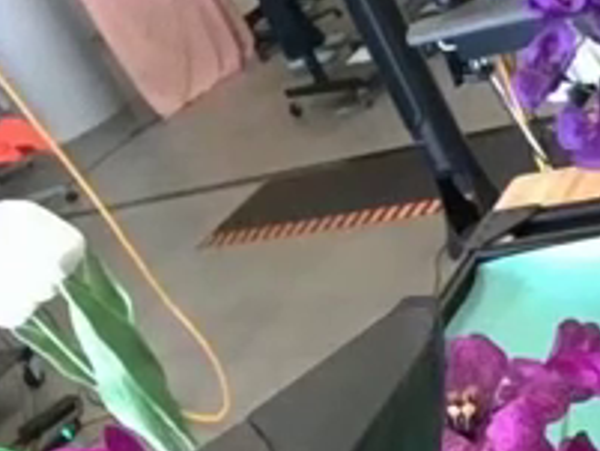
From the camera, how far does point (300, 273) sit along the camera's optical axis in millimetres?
3308

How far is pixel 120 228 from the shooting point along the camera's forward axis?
4686mm

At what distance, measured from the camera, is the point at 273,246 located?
3631 millimetres

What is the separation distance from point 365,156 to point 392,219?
69.1 cm

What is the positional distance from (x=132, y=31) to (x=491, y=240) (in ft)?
17.174

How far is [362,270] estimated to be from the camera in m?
3.098

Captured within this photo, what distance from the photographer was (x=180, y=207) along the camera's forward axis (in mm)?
4509

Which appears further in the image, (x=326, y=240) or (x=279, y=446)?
(x=326, y=240)

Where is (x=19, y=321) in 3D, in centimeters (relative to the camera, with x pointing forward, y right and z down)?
(49.6, -12.7, 4.4)

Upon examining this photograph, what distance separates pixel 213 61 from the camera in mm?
6101

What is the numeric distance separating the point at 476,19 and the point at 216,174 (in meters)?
3.573

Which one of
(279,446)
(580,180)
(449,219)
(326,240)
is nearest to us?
(279,446)

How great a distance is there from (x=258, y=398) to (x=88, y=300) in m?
2.311

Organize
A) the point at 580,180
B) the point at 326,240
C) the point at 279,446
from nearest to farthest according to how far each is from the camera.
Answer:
the point at 279,446
the point at 580,180
the point at 326,240

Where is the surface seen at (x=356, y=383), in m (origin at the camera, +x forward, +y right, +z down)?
(0.084, 0.005, 0.013)

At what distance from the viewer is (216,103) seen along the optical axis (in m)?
5.874

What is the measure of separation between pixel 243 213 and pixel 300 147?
0.540 metres

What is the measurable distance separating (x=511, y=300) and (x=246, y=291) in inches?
102.61

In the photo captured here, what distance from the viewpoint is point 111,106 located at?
6025 mm

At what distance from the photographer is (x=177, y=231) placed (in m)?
4.249

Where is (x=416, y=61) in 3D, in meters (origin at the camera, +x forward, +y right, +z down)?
(2.635, 0.320, -0.450)

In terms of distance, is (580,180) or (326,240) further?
(326,240)
